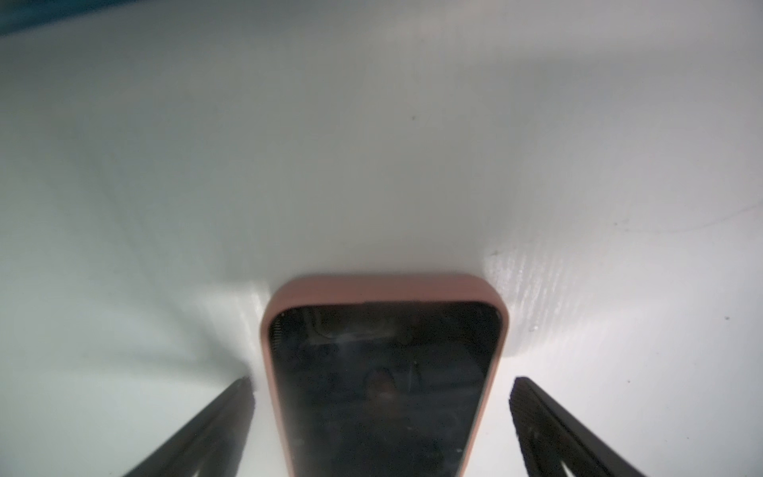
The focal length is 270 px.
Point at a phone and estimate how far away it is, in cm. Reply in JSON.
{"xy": [382, 350], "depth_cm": 8.2}
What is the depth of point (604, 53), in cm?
6.2
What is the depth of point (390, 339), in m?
0.08
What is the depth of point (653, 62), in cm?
6.4
